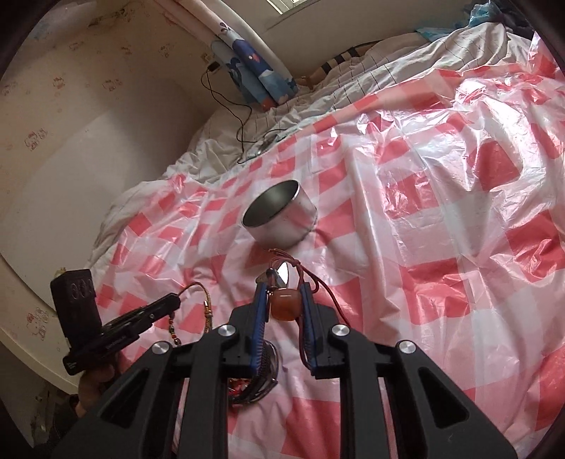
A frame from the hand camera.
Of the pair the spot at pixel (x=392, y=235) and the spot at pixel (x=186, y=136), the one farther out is the spot at pixel (x=186, y=136).
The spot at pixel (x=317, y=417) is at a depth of 11.6 centimetres.
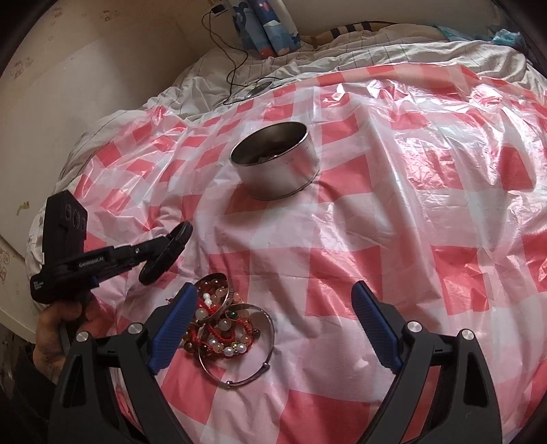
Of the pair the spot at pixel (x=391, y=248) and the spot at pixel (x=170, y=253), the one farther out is the spot at pixel (x=170, y=253).
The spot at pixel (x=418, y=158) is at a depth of 17.1 centimetres.
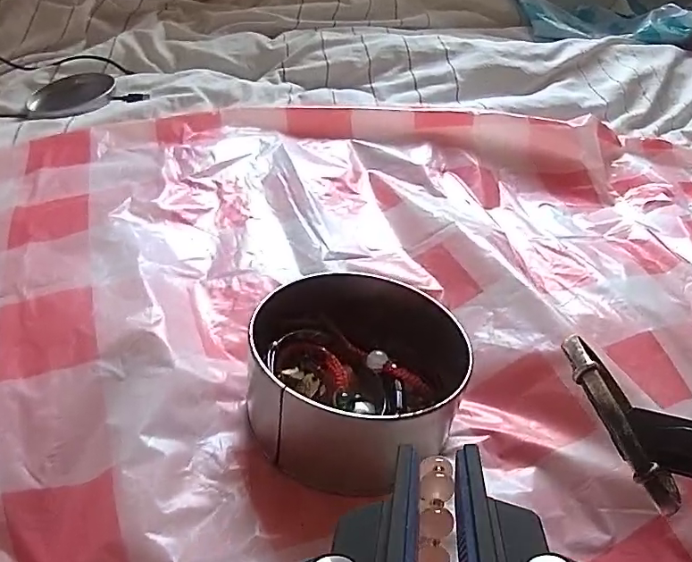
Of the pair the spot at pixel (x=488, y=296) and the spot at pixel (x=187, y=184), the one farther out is the spot at pixel (x=187, y=184).
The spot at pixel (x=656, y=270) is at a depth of 38.7 centimetres.
